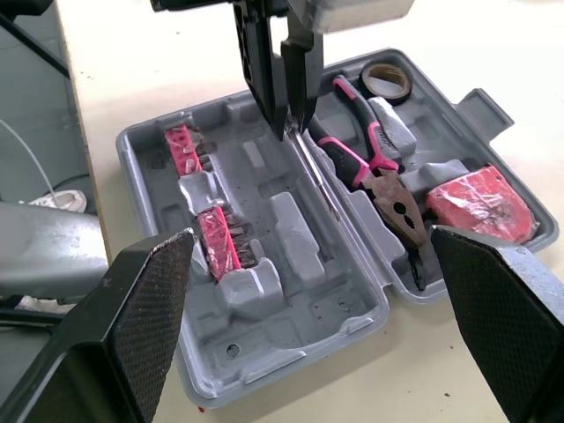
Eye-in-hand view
**Question:** Find which of the red tape measure at pixel x=482, y=205 and the spot at pixel x=139, y=87 lies farther from the camera.
**Answer:** spot at pixel x=139, y=87

**Question:** quick q: the tape roll at pixel x=368, y=84 under 0.12 meters from the cam?
**Answer:** No

**Question:** In this photo, does the tool case at pixel x=326, y=291 lie less than 0.088 meters from the point the shot was taken from?
**Answer:** No

**Question:** How far is it from the tool case at pixel x=326, y=291 over to the red tape measure at pixel x=482, y=205 in meters? Digits only.
**Answer:** 0.115

**Question:** How far from the camera would you say the spot at pixel x=99, y=45 is in meters? Digits only.
**Answer:** 0.335

**Question:** Range to the spot at pixel x=501, y=343 in meters? Digits only.
**Answer:** 0.070

**Question:** The spot at pixel x=250, y=327 vs the spot at pixel x=252, y=216, which is nearer the lens?
**Answer:** spot at pixel x=250, y=327

**Question:** What's the distance from my viewpoint to the spot at pixel x=103, y=193 in meters? Digits only.
**Answer:** 0.257

